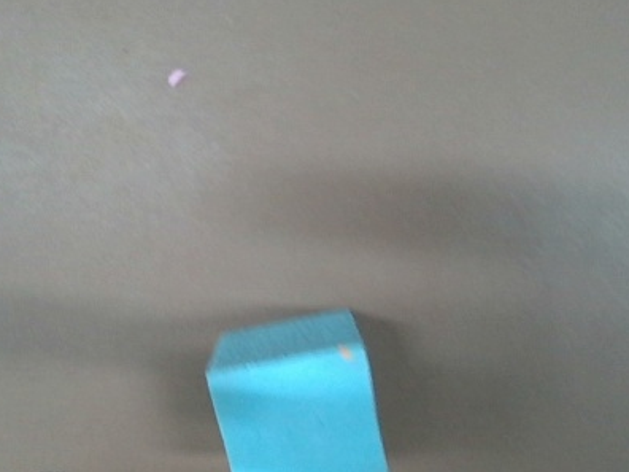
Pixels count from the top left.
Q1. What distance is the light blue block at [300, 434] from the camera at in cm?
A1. 22.3 cm from the camera.

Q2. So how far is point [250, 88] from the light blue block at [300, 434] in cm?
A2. Roughly 14.5 cm in a straight line.

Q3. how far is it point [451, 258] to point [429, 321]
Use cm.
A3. Around 3.1 cm.

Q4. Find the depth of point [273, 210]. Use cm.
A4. The camera is 27.3 cm from point [273, 210].

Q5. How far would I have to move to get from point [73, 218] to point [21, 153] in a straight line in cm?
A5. Just about 3.5 cm.

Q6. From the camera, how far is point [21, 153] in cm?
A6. Roughly 26.4 cm.

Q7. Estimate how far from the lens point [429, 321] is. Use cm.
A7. Roughly 28.2 cm.

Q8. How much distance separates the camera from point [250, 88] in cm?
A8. 26.7 cm, roughly.

